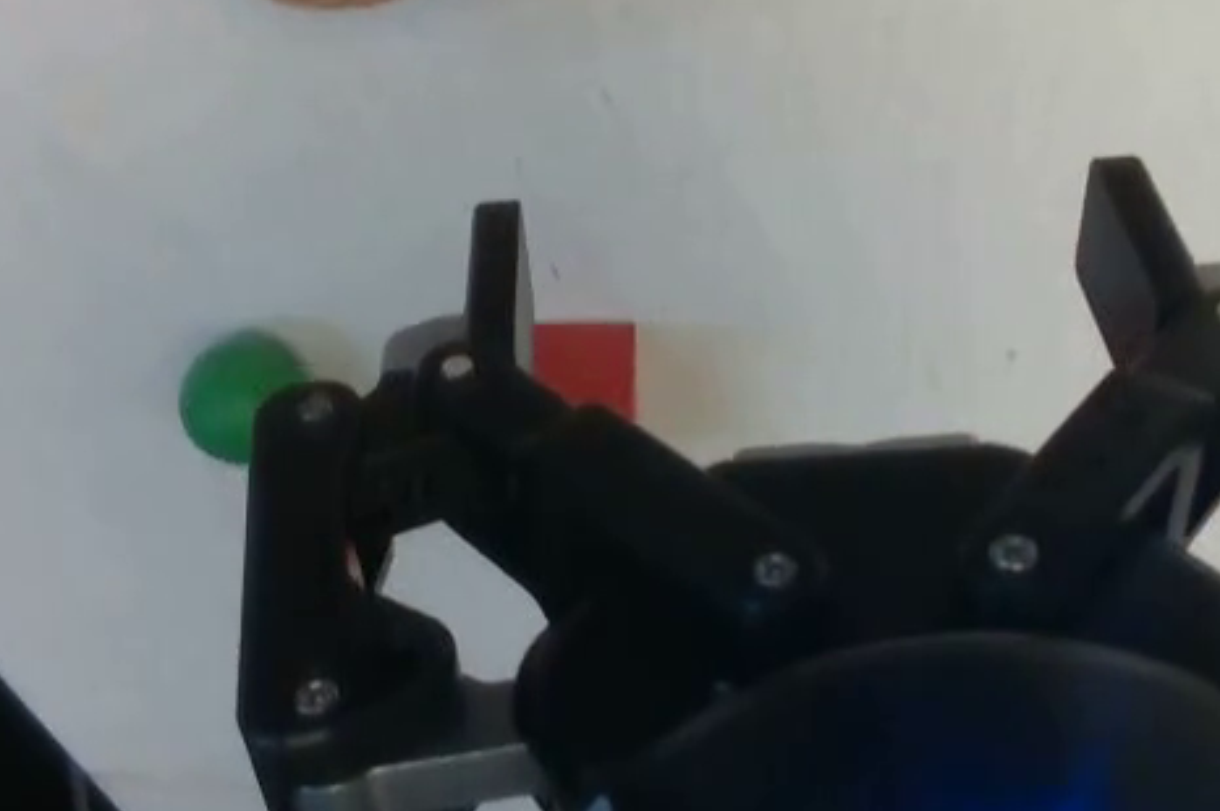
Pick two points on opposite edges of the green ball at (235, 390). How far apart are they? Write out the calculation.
Physical size ≈ 4.4 cm
Edge pixels: (197, 444), (273, 337)
Size in the image = √((273 - 197)² + (444 - 337)²) = 131 px
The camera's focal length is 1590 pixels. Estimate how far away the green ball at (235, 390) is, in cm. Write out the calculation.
Distance = focal length × physical size / size in the image = 1590 × 4.4 / 131 = 53.4 cm
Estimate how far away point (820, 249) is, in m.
0.511
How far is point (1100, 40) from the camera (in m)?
0.459
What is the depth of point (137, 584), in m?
0.632
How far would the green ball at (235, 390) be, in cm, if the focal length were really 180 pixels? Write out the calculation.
Distance = focal length × physical size / size in the image = 180 × 4.4 / 131 = 6.0 cm
